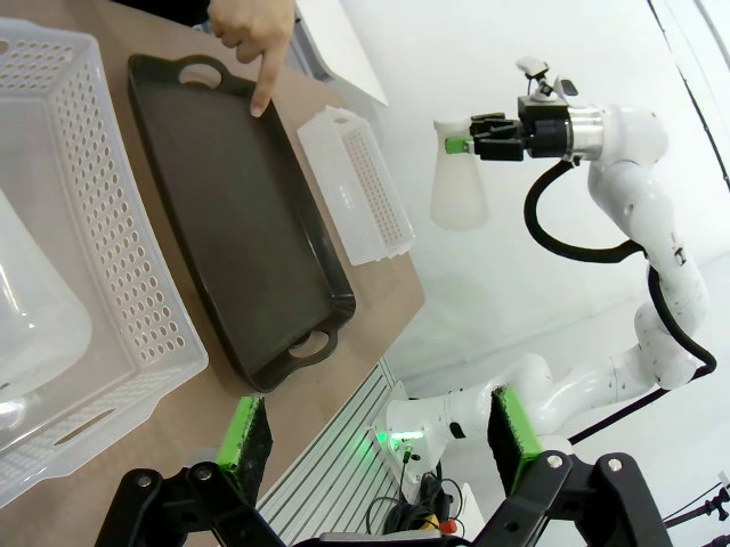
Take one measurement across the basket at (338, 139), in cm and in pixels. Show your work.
True size ≈ 27.9 cm
Opposite edges: (325, 108), (386, 257)
Size in the image = √((386 − 325)² + (257 − 108)²) = 161 px
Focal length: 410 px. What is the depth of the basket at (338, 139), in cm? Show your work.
Distance = focal length × true size ÷ size in the image = 410 × 27.9 ÷ 161 = 71.0 cm
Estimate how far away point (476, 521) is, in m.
1.162
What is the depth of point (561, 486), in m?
0.084
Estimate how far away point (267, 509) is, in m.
0.537
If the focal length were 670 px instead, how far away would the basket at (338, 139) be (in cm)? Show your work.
Distance = focal length × true size ÷ size in the image = 670 × 27.9 ÷ 161 = 116.1 cm
